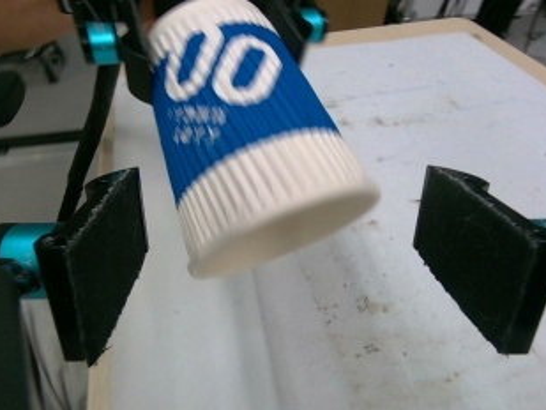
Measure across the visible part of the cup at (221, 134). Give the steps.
Real size ~ 5.5 cm
Edges: (164, 147), (324, 111)
Size in the image = sqrt((324 - 164)**2 + (147 - 111)**2) = 164 px
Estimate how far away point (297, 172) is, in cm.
10.8
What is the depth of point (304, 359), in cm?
23.9
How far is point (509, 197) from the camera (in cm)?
33.1
